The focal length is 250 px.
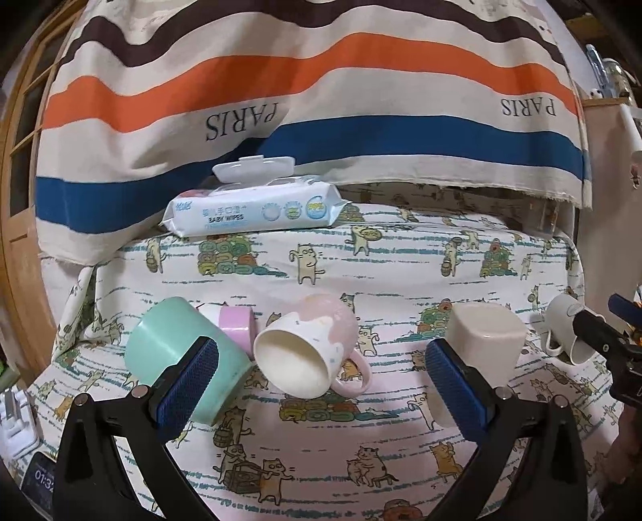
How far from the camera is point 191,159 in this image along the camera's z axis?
0.258 meters

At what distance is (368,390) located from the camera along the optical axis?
0.769 ft

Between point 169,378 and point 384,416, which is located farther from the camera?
point 384,416

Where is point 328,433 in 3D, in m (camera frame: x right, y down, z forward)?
(0.008, 0.145, 0.180)

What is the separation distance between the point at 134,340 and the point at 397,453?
0.753 feet

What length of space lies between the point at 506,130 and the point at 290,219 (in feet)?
1.381

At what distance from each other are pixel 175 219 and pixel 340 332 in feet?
0.735

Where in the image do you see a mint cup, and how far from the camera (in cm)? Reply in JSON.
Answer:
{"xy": [164, 337], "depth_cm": 15.8}

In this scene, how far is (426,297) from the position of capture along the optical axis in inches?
12.86

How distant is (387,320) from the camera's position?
33.4cm

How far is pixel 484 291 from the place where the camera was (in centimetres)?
33.9

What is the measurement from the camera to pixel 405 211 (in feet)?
1.281

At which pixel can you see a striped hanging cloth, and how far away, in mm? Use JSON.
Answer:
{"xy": [321, 100], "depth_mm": 284}

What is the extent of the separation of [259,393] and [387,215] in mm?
314

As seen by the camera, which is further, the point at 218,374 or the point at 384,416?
the point at 384,416

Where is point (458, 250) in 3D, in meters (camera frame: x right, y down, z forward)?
(0.195, -0.024, 0.309)

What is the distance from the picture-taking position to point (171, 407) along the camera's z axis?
64 millimetres

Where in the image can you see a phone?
[36,477]

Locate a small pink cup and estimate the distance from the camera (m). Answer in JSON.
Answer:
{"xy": [237, 325], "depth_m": 0.254}

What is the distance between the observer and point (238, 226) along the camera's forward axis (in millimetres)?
267

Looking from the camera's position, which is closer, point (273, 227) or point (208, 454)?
point (208, 454)
